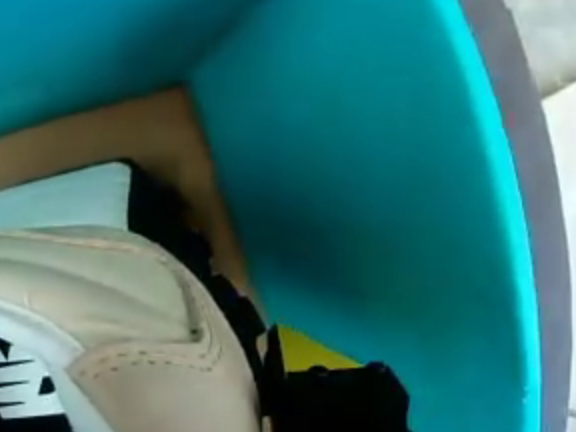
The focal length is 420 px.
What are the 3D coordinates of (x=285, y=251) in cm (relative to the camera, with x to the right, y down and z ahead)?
(-0.1, 1.3, 15.2)

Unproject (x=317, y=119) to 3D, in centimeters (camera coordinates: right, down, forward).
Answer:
(0.8, -2.4, 10.5)

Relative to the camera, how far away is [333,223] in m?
0.12

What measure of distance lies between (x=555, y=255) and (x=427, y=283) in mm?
342

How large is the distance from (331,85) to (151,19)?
0.05m

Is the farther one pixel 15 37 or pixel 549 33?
pixel 549 33

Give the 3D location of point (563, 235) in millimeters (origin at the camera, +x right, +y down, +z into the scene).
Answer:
(277, 26, 358)

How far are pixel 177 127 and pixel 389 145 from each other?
112mm

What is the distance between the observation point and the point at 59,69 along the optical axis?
98mm

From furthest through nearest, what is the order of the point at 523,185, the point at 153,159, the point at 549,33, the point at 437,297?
the point at 549,33, the point at 523,185, the point at 153,159, the point at 437,297

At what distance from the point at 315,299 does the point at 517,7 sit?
7.341 ft

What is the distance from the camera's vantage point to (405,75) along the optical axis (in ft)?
0.25

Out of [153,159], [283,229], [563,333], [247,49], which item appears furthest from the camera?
[563,333]

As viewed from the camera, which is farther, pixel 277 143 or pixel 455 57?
pixel 277 143

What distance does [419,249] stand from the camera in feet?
0.30

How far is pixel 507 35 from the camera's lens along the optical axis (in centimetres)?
31.5

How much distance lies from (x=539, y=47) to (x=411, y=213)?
91.90 inches

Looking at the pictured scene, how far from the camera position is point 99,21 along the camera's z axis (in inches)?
3.12

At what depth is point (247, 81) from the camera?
5.03 inches

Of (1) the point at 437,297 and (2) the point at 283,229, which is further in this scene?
(2) the point at 283,229

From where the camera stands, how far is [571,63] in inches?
80.13

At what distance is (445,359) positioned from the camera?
0.317ft

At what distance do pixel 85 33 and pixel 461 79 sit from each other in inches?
3.20
